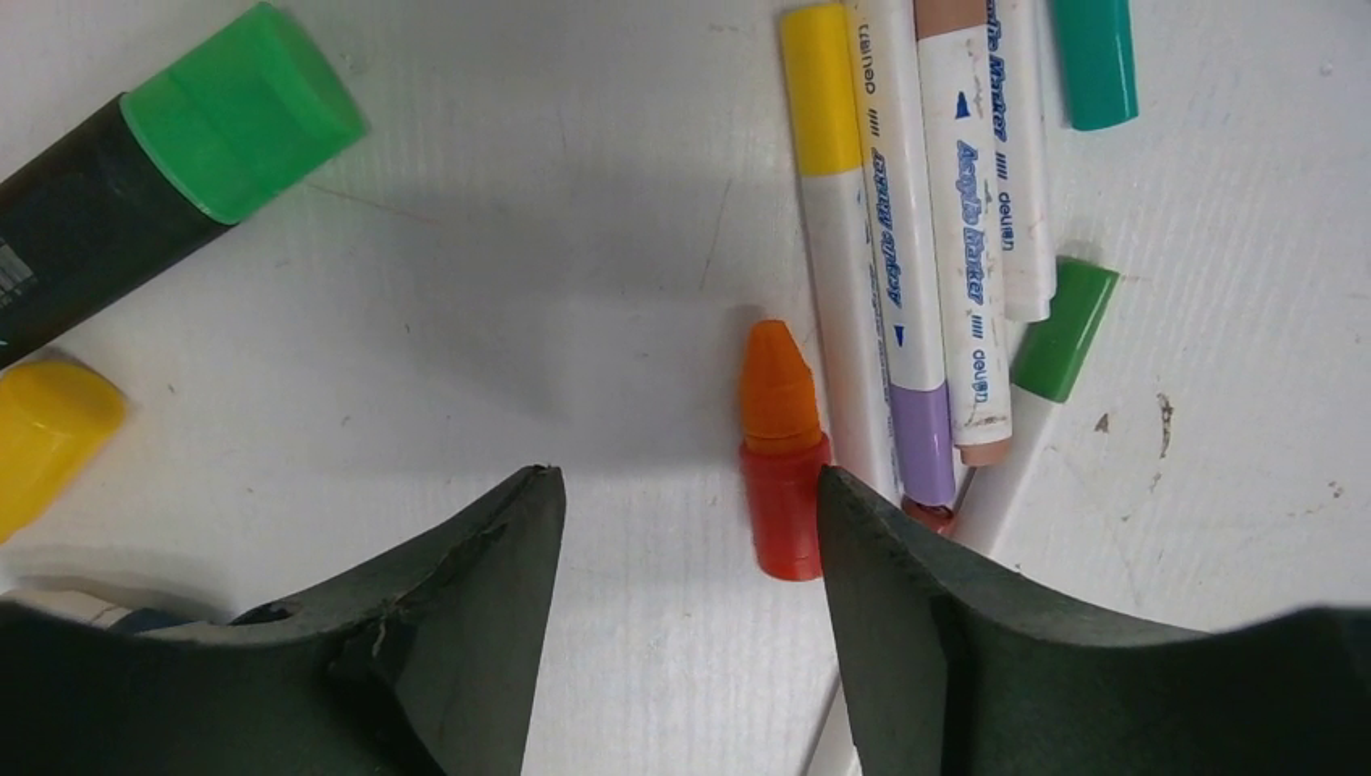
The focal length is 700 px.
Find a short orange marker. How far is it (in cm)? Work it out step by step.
Position in the image: (788, 451)
Edge pixels: (786, 327), (786, 579)
Apparent size = 579 - 327 = 252 px
Actual size ≈ 5.7 cm
Distance from the camera = focal length × actual size / apparent size = 700 × 5.7 / 252 = 15.8 cm
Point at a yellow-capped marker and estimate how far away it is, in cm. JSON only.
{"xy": [63, 411], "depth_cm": 13.9}
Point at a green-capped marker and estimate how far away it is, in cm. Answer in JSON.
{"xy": [215, 136], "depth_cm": 11.9}
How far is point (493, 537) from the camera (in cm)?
10.0
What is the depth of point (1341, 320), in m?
0.16
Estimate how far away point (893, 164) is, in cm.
13.3
